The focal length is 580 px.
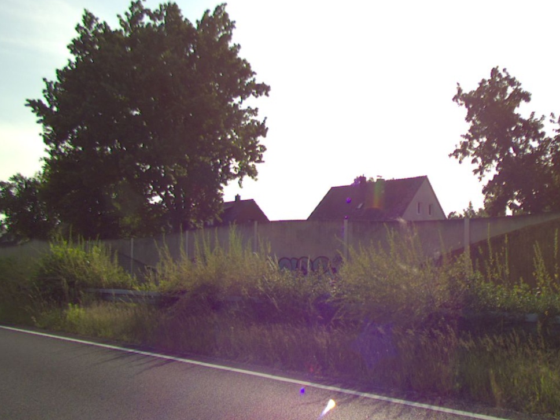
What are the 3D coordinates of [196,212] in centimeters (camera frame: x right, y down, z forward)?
(-596, 22, 4275)

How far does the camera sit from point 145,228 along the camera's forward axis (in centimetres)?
4316

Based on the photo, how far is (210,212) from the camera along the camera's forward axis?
41.7 meters

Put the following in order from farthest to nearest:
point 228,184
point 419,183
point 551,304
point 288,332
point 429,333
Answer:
point 419,183
point 228,184
point 288,332
point 551,304
point 429,333

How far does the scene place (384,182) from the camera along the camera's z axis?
184 ft

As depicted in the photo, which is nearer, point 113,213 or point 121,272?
point 121,272

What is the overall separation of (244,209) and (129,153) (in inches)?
1136

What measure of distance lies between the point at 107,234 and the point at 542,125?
3596cm

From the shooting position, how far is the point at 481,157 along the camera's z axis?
24.4 m

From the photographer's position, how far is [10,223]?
64030 mm

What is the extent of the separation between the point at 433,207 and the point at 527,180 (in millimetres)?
33318

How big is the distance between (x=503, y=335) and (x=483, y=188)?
19.6m

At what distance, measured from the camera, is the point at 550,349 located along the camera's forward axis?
7.06 meters

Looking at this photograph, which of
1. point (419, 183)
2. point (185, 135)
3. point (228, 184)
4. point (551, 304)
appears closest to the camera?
point (551, 304)

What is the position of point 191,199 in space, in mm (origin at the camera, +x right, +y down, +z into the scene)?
(-6058, -635, 40850)

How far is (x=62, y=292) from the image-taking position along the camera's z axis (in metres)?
16.6

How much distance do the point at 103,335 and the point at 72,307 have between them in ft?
6.11

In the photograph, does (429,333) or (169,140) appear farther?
(169,140)

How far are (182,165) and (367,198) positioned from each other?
1933 cm

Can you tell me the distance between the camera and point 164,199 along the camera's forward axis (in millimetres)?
43637

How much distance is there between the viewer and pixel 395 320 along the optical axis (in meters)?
8.92

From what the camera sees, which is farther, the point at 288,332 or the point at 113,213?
the point at 113,213

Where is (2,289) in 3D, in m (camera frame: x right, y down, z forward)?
(-8.96, 2.54, 19.48)
